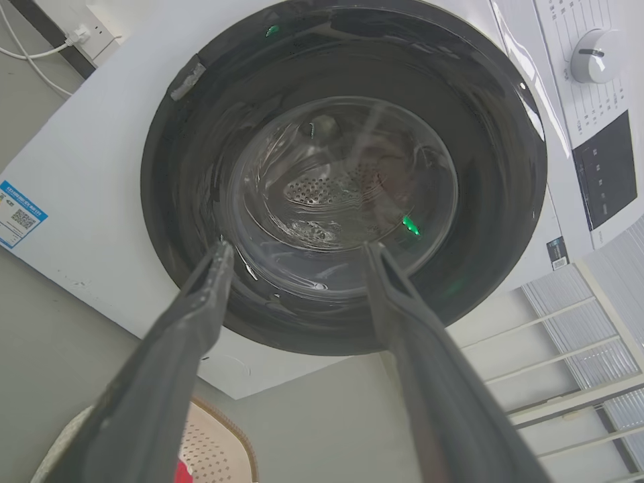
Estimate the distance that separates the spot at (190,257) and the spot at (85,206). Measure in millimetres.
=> 163
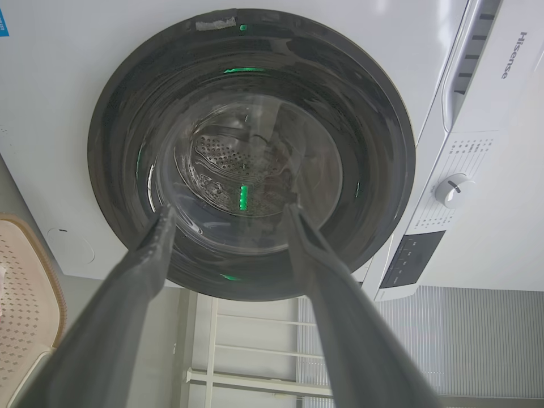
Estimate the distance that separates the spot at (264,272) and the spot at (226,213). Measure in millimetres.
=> 137
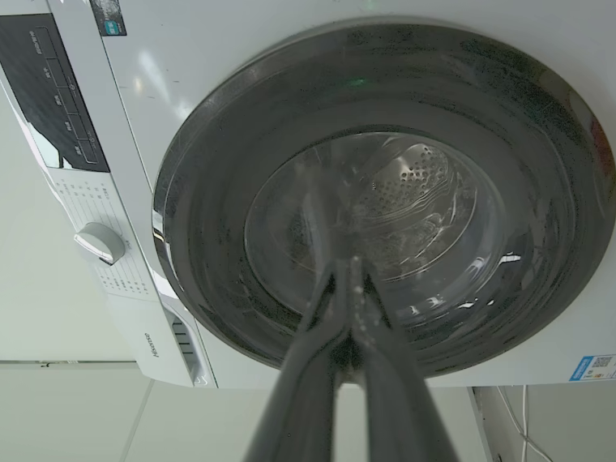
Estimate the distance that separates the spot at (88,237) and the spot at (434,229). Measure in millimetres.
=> 422
